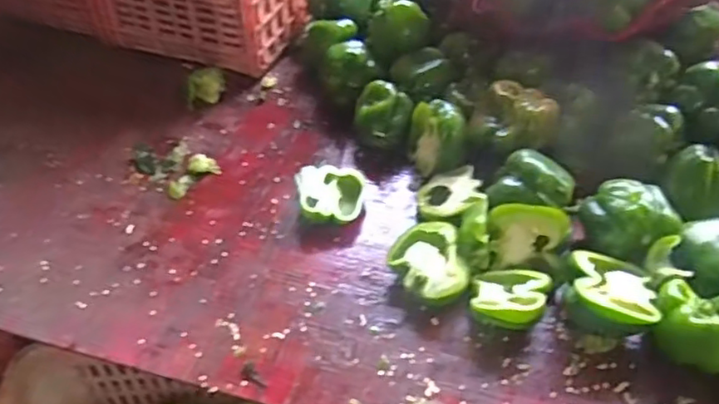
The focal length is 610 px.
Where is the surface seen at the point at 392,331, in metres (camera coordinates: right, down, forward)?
(0.033, 0.133, 0.637)

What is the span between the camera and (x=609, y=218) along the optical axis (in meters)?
0.673

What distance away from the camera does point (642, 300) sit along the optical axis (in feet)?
2.014

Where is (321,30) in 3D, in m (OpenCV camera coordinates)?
(-0.062, -0.269, 0.952)

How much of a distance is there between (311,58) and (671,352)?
647 millimetres

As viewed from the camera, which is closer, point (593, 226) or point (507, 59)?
point (593, 226)

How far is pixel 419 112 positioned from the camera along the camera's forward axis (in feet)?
2.659

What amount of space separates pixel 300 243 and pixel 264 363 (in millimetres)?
168

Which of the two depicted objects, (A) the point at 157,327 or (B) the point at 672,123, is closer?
(A) the point at 157,327

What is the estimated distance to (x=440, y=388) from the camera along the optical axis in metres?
0.588

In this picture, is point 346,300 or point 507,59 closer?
point 346,300

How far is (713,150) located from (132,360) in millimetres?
693

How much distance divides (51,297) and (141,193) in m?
0.179

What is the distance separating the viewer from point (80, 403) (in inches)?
31.93

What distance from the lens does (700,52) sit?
33.85 inches

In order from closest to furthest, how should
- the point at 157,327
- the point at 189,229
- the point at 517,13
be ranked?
1. the point at 157,327
2. the point at 189,229
3. the point at 517,13

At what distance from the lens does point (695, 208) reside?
73.1 cm

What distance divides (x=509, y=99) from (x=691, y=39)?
0.972 feet

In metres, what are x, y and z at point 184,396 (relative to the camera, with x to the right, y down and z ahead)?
(-0.225, 0.247, 0.774)

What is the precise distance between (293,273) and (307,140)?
0.822ft

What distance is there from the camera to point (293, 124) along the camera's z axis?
89.6 cm

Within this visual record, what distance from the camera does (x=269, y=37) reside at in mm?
984

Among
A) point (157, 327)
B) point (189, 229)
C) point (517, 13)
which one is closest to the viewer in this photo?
point (157, 327)
